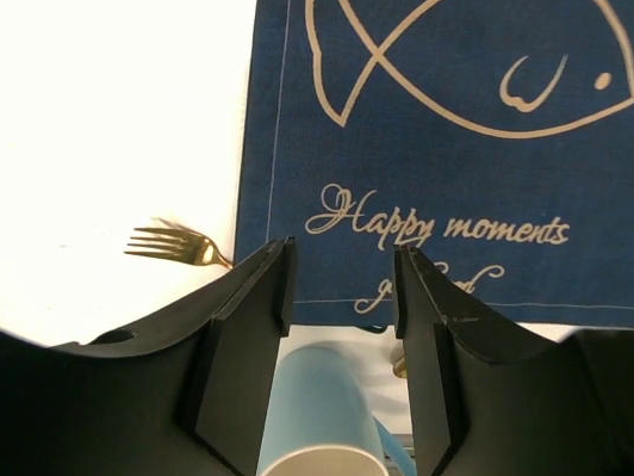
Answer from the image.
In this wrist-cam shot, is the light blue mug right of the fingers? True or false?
false
